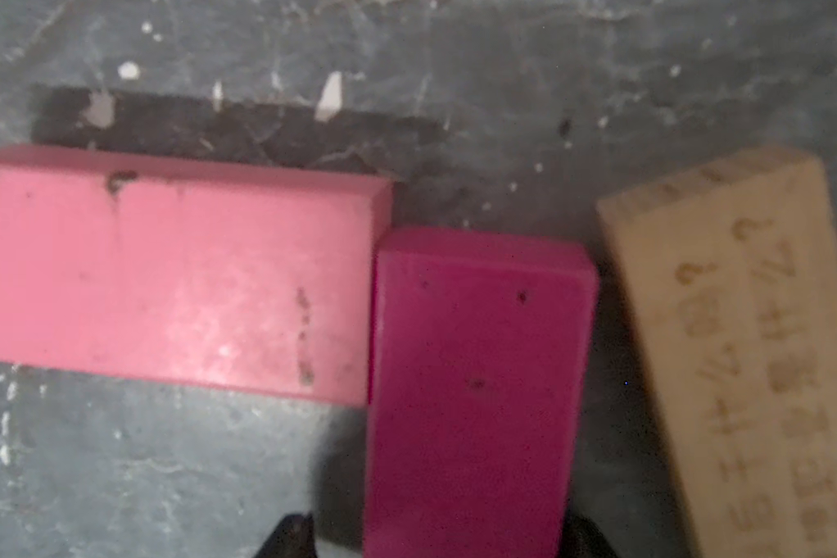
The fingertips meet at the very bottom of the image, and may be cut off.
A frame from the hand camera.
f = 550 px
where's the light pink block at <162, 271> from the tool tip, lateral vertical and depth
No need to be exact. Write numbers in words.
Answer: left by four centimetres, up by five centimetres, forward by zero centimetres
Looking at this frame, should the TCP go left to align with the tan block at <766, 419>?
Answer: no
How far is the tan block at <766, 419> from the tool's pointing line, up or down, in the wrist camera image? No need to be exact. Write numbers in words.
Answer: up by three centimetres
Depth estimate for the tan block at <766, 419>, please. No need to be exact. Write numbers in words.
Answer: seven centimetres
